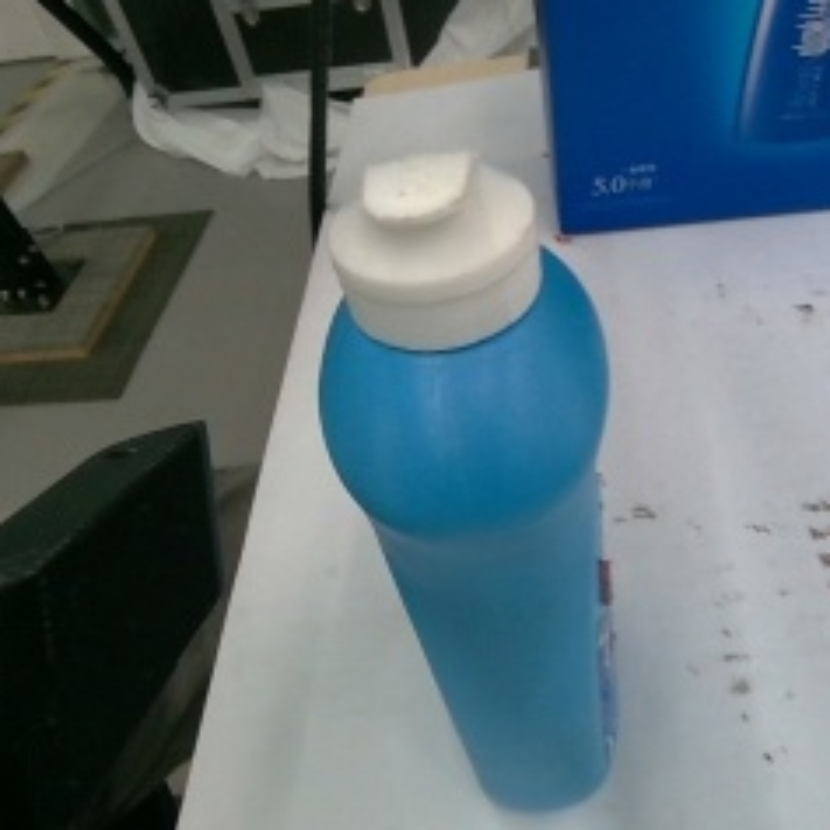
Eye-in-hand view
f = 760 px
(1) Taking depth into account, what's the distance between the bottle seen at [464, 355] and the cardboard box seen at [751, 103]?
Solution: 32.1 centimeters.
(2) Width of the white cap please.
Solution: 2.9 centimeters.
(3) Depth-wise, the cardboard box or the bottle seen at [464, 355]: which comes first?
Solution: The bottle.
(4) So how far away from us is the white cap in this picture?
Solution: 10.4 centimeters.
